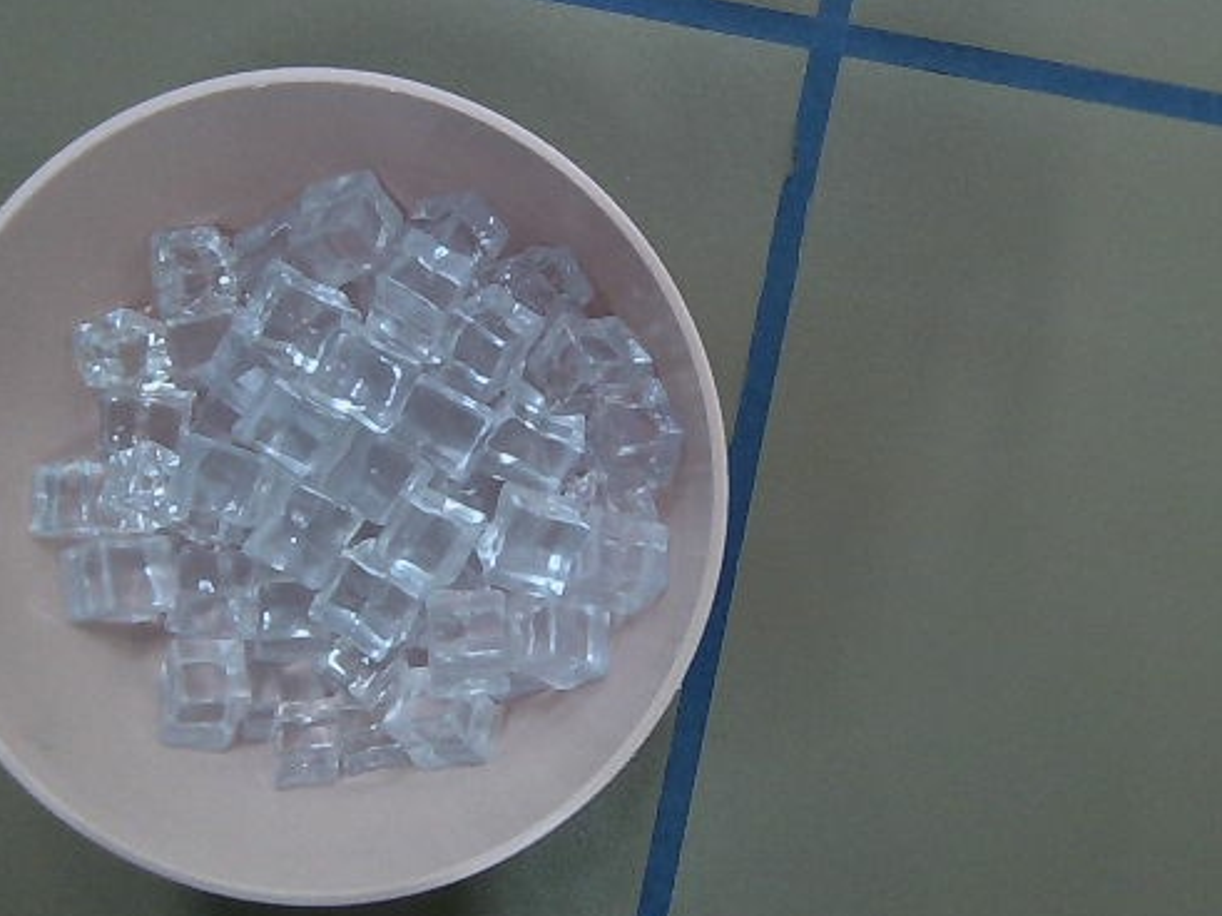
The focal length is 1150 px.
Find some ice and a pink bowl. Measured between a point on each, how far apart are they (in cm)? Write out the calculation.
Ice: pixel (207, 675), depth ~ 32.6 cm
Pink bowl: pixel (58, 698), depth ~ 30.6 cm
Difference in the image plane ~ 3.3 cm
Depth difference = 32.6 - 30.6 = 2.0 cm
Total distance = sqrt(difference in the image plane**2 + depth difference**2) = sqrt(3.3**2 + 2.0**2) = 3.9 cm
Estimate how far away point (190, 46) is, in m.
0.371
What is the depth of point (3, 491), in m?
0.308
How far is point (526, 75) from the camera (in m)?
0.368
